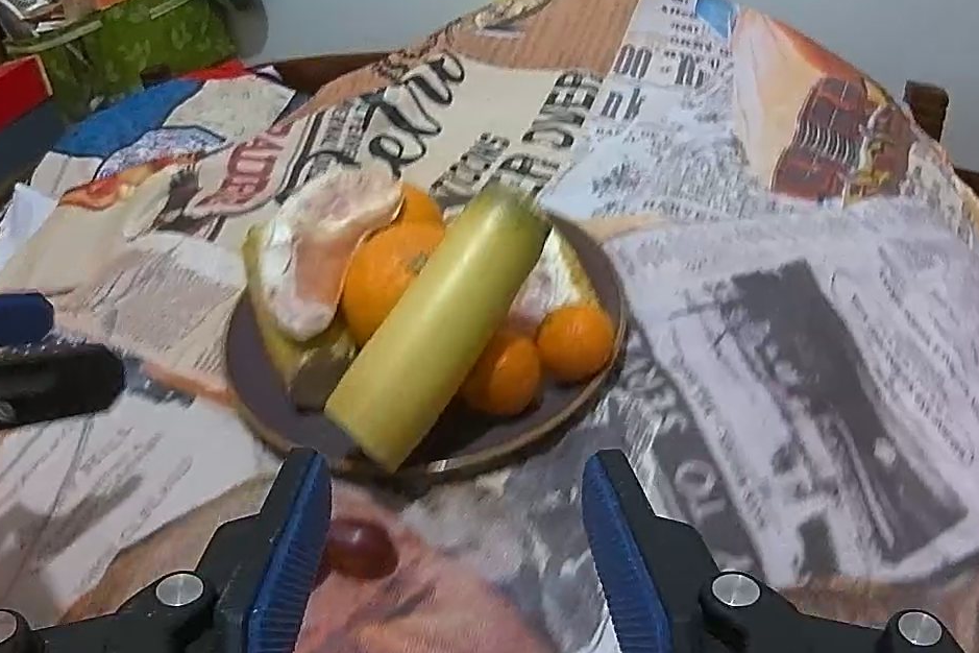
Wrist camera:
Give a pixel on the dark round plate, and its distance along the optical axis in cm.
x=555, y=411, 25.2 centimetres
Estimate the distance from the camera to the dark red grape. Answer in cm.
20.9 centimetres
Find the distance between the green bag and the camera. Answer in cm.
138.4 centimetres
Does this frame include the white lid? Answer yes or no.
no
